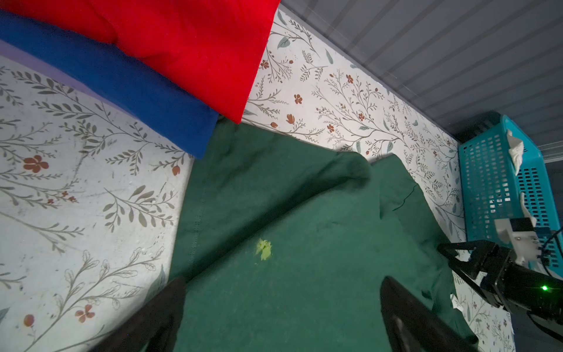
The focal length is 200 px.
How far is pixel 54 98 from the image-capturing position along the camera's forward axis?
7.28 inches

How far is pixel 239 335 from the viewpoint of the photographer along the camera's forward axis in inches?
8.52

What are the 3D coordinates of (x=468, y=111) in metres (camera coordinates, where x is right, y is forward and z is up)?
(0.487, 0.514, 0.159)

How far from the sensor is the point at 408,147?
0.447 meters

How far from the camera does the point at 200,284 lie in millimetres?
209

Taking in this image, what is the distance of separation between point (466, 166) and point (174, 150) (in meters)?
0.681

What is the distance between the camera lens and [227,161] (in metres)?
0.248

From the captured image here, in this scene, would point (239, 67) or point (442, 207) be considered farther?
point (442, 207)

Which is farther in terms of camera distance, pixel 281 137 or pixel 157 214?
pixel 281 137

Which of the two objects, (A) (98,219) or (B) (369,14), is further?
(B) (369,14)

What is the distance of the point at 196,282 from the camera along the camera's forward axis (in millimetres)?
207

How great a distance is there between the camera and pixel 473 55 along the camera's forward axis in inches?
15.39

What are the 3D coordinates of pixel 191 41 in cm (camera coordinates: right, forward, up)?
(-8.3, 18.1, 11.5)

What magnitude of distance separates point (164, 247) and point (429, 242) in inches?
18.28

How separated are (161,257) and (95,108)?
156 millimetres

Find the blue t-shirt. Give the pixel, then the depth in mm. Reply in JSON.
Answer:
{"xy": [121, 85], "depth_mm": 171}

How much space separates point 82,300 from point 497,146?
0.763 metres

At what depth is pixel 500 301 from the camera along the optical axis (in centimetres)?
32.2
